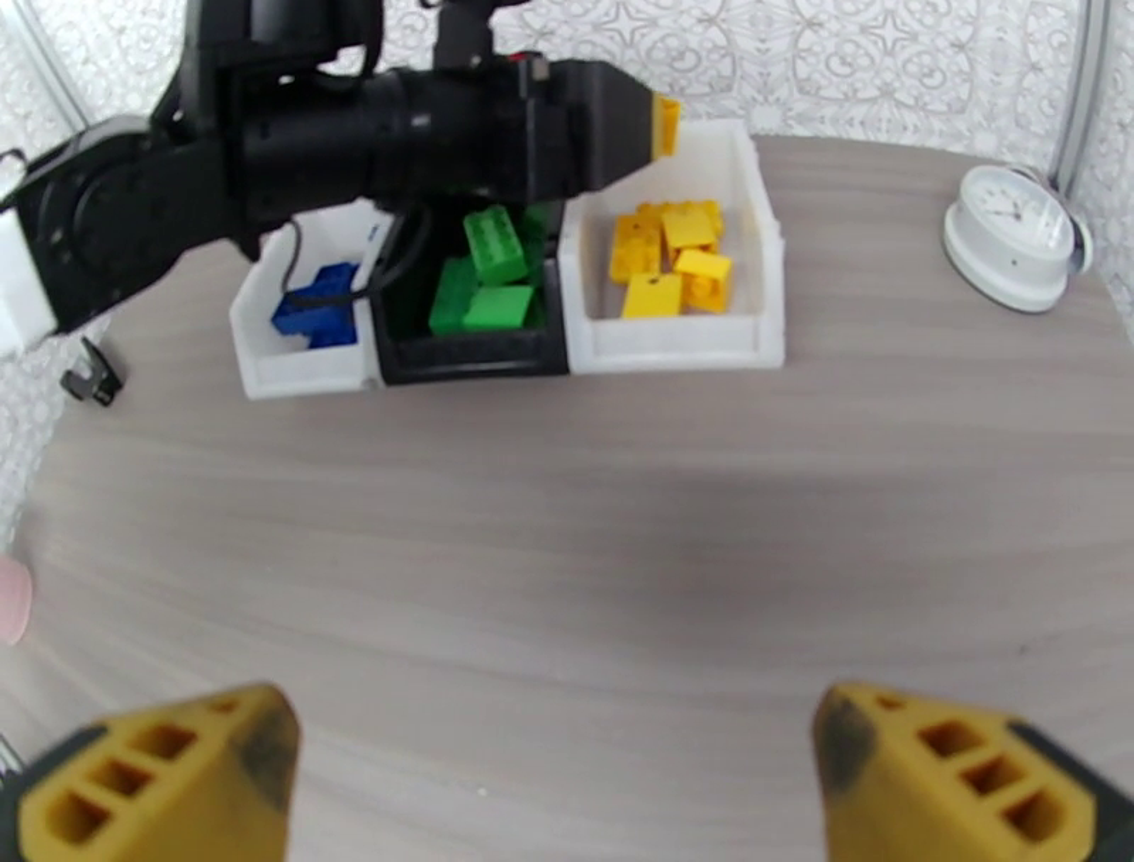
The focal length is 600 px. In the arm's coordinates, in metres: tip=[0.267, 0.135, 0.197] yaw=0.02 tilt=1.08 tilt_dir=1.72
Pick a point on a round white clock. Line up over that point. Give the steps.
Round white clock: pixel (1014, 240)
Going straight down, the gripper lands at: (663, 758)
Offset right in the image ~ 0.282 m
Offset up in the image ~ 0.261 m
Image right, in the arm's axes = (cos(yaw), sin(yaw)) = (cos(0.02), sin(0.02)) = (1.000, 0.020)
Image up, in the arm's axes = (-sin(yaw), cos(yaw)) = (-0.020, 1.000)
Move = offset right * image right + offset up * image up = 0.282 * (1.000, 0.020) + 0.261 * (-0.020, 1.000) = (0.277, 0.267) m
Goal = tip + move = (0.267, 0.135) + (0.277, 0.267) = (0.544, 0.402) m
Distance to move = sqrt(0.277**2 + 0.267**2) = 0.385 m
Lined up already (within 0.02 m)? 0.385 >= 0.02, so no
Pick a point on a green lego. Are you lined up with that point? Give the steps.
Green lego: pixel (493, 244)
Going straight down, the gripper lands at: (663, 758)
Offset right in the image ~ -0.080 m
Offset up in the image ~ 0.306 m
Image right, in the arm's axes = (cos(yaw), sin(yaw)) = (cos(0.02), sin(0.02)) = (1.000, 0.020)
Image up, in the arm's axes = (-sin(yaw), cos(yaw)) = (-0.020, 1.000)
Move = offset right * image right + offset up * image up = -0.080 * (1.000, 0.020) + 0.306 * (-0.020, 1.000) = (-0.086, 0.304) m
Goal = tip + move = (0.267, 0.135) + (-0.086, 0.304) = (0.181, 0.439) m
Distance to move = sqrt((-0.086)**2 + 0.304**2) = 0.316 m
Lined up (within 0.02 m)? 0.316 >= 0.02, so no
